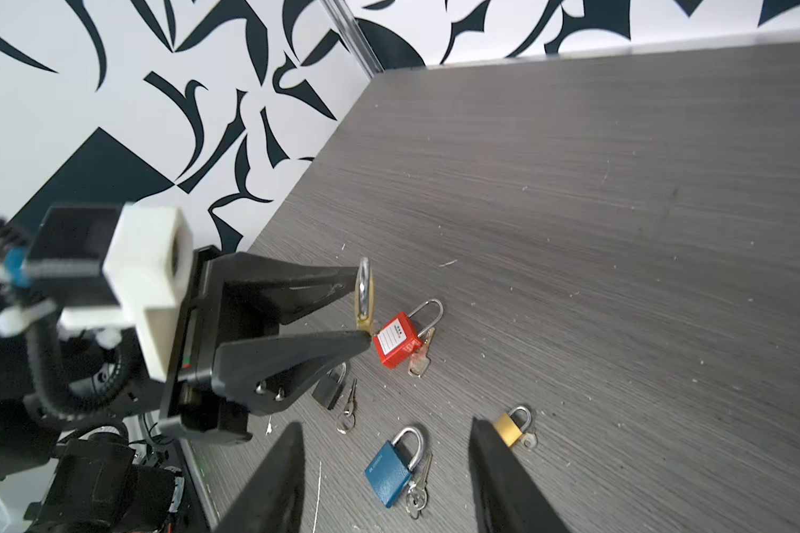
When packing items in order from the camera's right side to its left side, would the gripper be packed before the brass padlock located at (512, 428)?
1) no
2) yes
1)
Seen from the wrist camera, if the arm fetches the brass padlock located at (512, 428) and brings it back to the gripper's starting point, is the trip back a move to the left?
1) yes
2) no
1)
